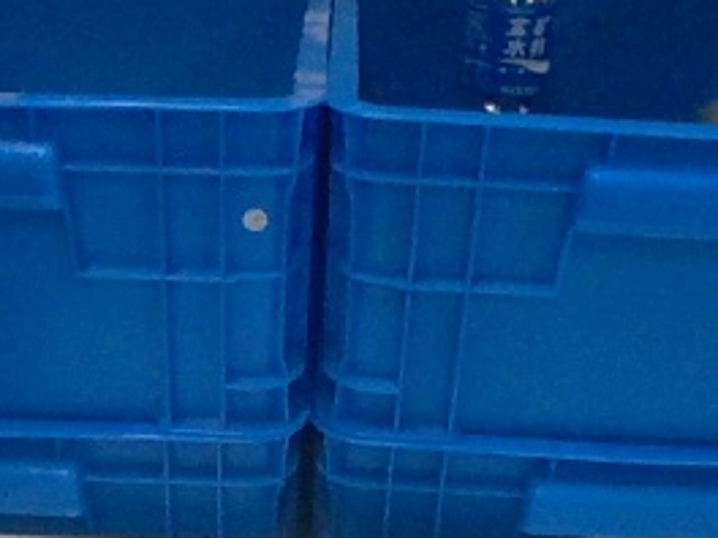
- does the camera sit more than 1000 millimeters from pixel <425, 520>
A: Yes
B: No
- B
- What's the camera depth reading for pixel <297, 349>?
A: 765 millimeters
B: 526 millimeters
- B
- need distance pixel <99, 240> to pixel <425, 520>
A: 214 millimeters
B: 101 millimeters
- A
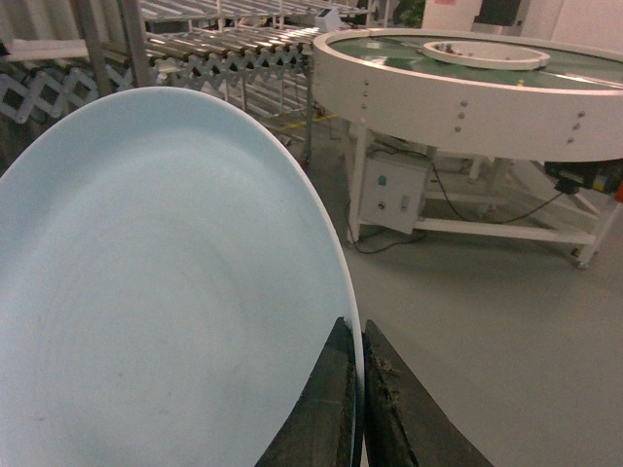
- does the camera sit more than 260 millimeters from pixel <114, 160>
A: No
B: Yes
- A
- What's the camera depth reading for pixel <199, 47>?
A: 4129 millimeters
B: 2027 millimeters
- B
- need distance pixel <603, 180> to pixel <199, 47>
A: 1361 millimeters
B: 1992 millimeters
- B
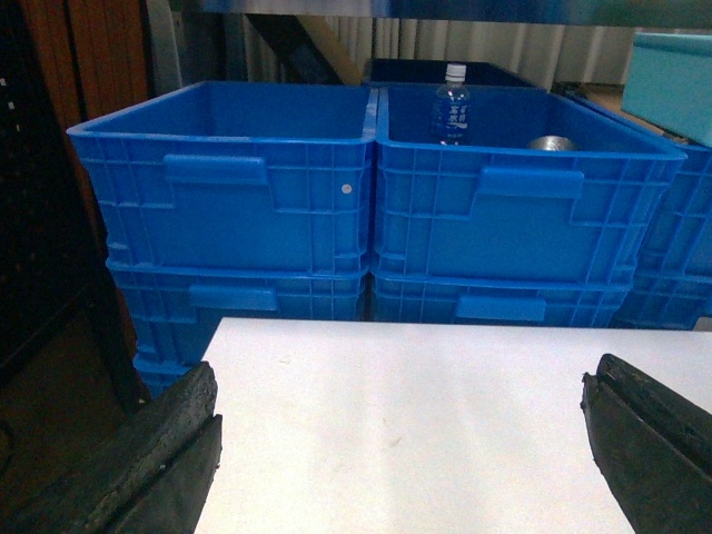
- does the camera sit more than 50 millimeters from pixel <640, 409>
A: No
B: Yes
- B
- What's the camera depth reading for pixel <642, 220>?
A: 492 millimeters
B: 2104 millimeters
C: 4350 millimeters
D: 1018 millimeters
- A
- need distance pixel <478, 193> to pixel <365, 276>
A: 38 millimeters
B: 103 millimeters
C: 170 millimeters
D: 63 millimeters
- C
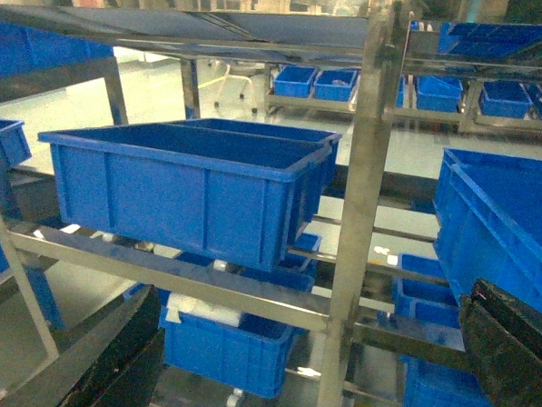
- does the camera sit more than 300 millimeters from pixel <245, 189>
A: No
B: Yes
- B
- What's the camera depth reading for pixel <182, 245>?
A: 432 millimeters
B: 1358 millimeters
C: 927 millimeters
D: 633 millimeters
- D
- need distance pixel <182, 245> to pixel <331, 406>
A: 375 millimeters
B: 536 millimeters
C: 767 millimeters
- A
